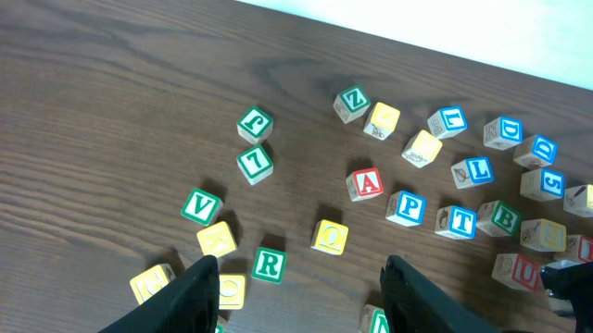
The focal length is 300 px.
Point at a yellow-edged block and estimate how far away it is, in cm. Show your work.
Position in the image: (330, 236)
Edge pixels: (315, 233), (345, 242)
Span in pixels = sqrt((345 - 315)^2 + (242 - 233)^2) = 31 px
True span: about 3.2 cm
Depth = focal length * true span / span in pixels = 300 * 3.2 / 31 = 31.0 cm
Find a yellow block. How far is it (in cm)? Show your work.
Position in the image: (215, 237)
Edge pixels: (201, 248), (231, 234)
Span in pixels = sqrt((231 - 201)^2 + (248 - 234)^2) = 33 px
True span: about 3.2 cm
Depth = focal length * true span / span in pixels = 300 * 3.2 / 33 = 29.1 cm
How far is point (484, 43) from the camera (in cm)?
41.0
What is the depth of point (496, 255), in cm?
35.6
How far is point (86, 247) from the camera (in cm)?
30.7
